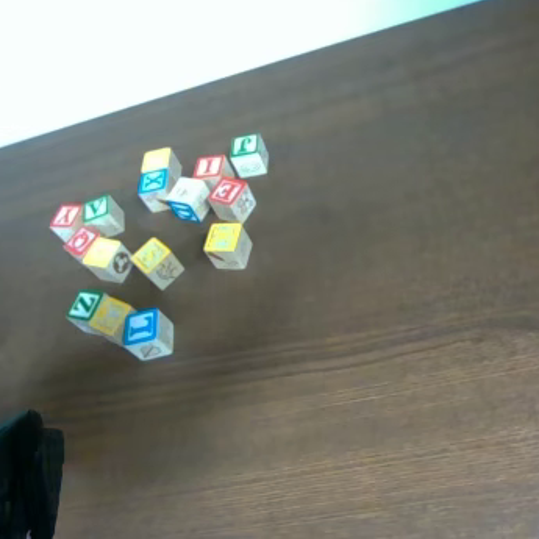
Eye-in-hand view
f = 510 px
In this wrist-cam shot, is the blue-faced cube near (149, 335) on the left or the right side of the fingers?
left

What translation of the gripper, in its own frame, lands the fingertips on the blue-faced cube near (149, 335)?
left 12.2 centimeters, down 16.0 centimeters, forward 27.8 centimeters

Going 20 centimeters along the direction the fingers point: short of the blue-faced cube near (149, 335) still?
yes

